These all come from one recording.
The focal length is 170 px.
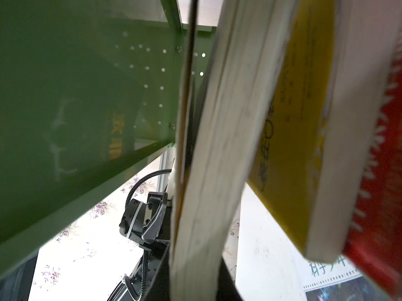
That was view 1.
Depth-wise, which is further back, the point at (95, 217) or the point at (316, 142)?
the point at (95, 217)
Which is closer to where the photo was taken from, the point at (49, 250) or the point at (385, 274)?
the point at (385, 274)
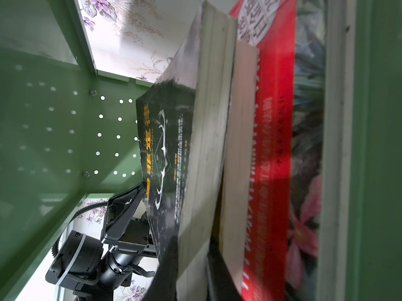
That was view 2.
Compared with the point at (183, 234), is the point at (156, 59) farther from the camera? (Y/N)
Y
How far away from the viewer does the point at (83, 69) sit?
22.9 cm
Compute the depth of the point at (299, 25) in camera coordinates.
6.9 cm
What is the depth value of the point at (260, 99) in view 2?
8.4 cm
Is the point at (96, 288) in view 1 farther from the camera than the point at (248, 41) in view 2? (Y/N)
Y
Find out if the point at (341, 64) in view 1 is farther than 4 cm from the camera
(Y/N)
Y
